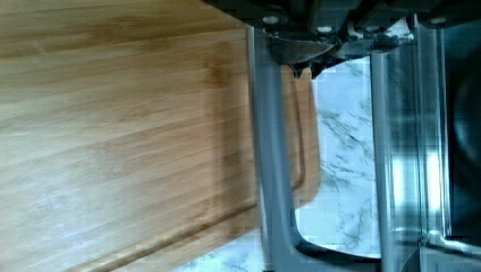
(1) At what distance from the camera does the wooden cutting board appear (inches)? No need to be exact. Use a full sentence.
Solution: The wooden cutting board lies at roughly 8 in from the camera.
